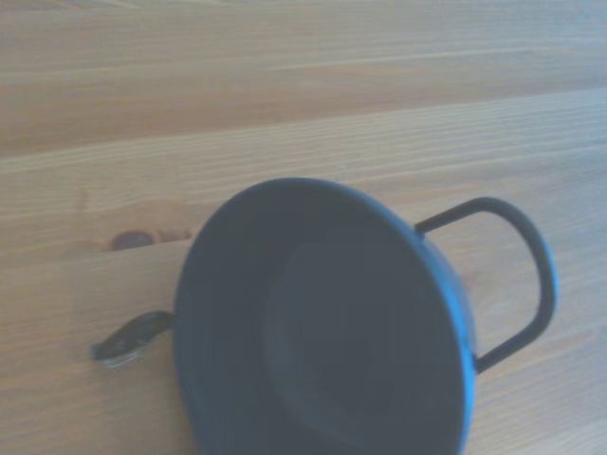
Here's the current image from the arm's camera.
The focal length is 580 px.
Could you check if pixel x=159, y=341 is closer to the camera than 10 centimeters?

no

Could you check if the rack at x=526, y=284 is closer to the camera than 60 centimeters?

yes

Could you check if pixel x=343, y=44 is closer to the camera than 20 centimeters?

no

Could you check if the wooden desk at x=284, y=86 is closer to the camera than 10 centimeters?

no

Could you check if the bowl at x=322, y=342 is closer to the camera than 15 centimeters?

no

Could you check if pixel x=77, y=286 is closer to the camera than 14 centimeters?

no

